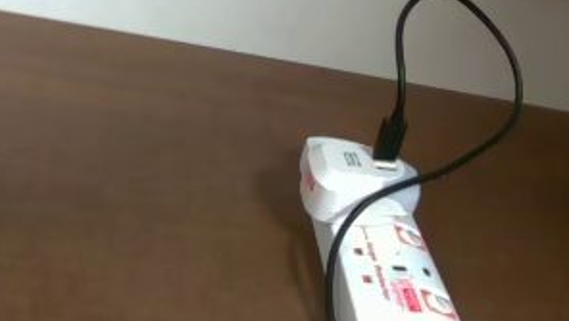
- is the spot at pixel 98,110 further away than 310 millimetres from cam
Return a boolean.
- true
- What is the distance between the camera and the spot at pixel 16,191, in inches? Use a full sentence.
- In this image, the depth of the spot at pixel 16,191 is roughly 14.6 inches.
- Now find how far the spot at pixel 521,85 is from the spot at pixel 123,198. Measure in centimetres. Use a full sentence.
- Between the spot at pixel 123,198 and the spot at pixel 521,85, the distance is 47.0 centimetres.
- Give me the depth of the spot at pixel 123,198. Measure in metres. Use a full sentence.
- The estimated depth of the spot at pixel 123,198 from the camera is 0.392 metres.
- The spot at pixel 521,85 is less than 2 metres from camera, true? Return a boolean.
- true
